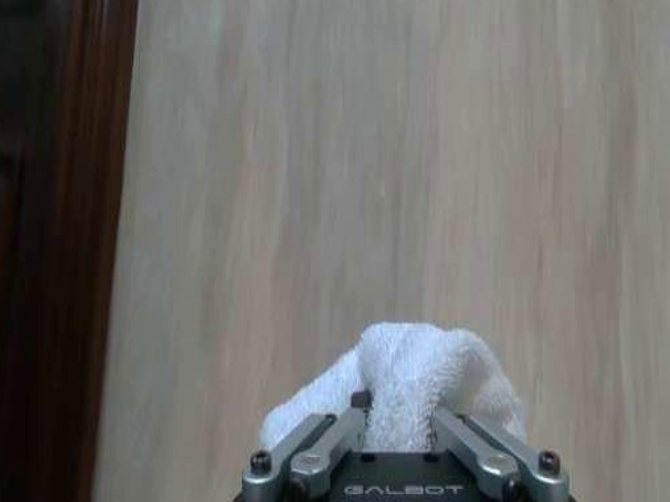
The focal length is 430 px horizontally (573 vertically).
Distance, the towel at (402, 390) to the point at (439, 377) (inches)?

0.7

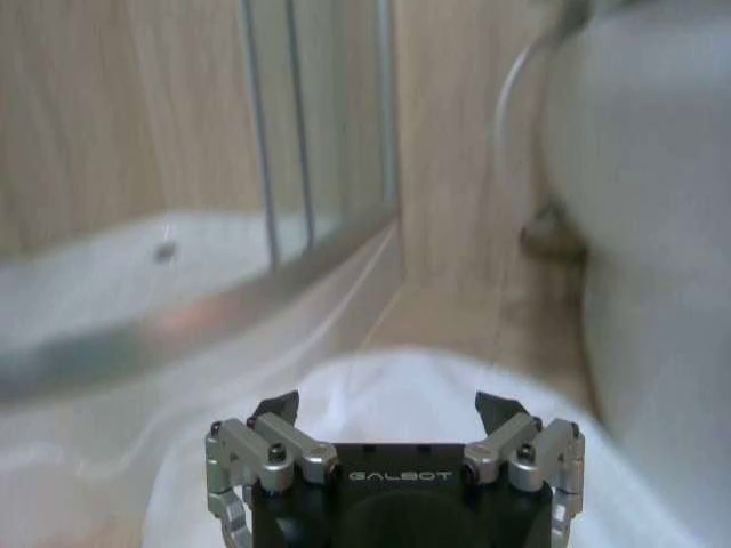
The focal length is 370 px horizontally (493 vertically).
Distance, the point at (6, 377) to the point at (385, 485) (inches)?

20.5

